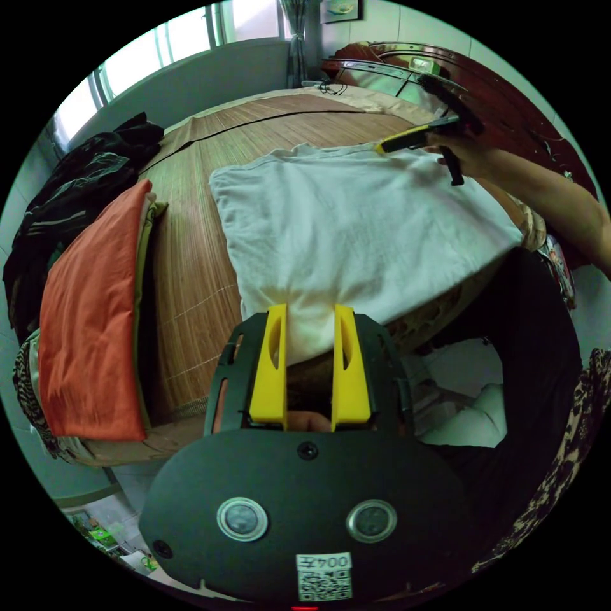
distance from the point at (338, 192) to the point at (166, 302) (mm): 322
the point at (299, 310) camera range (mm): 199
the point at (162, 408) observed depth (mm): 175
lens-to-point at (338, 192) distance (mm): 257
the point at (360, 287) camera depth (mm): 207
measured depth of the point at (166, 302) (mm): 221
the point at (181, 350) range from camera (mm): 198
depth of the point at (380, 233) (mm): 234
